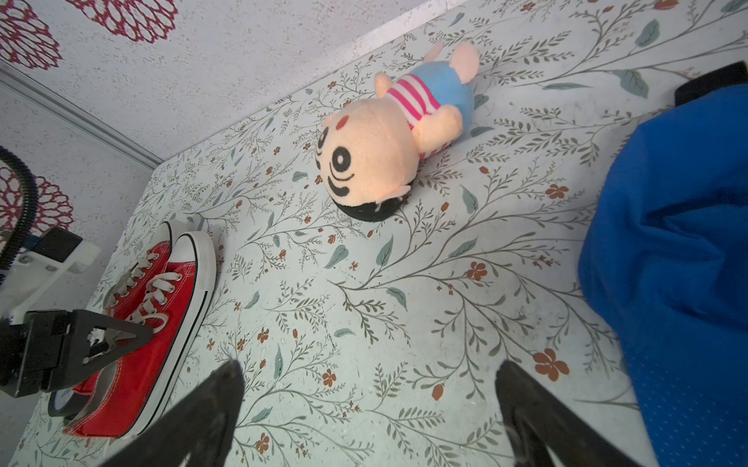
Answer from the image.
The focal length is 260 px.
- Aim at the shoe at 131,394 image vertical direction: Down.
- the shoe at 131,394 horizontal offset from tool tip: Left 281mm.
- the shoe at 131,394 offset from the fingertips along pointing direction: 127mm.
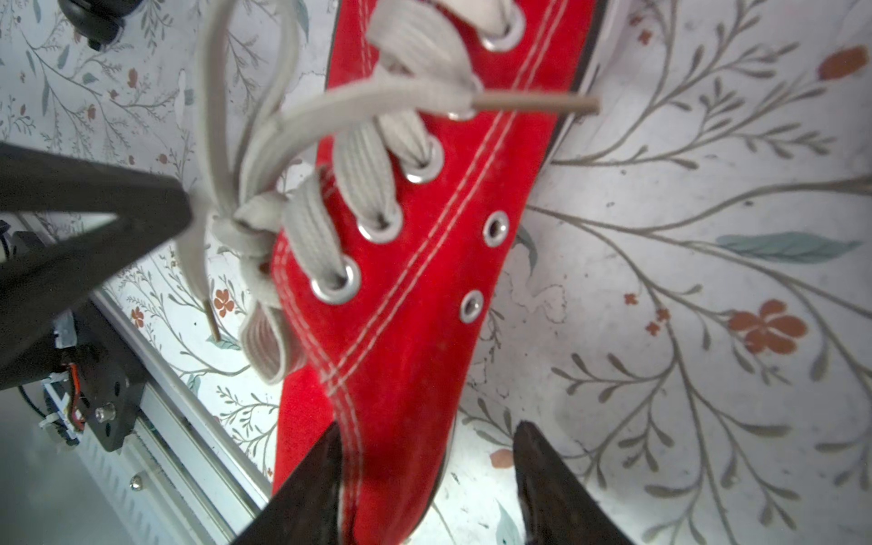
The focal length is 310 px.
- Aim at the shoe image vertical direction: Up.
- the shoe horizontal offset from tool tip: Left 13mm.
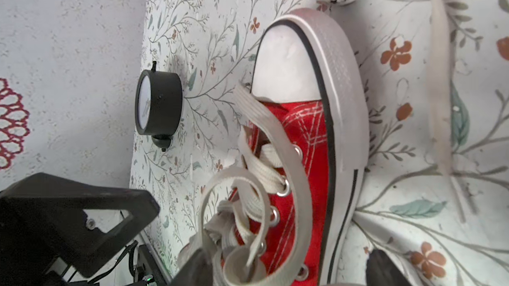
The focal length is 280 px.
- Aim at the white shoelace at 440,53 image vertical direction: Up.
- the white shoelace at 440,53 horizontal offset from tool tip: Right 71mm.
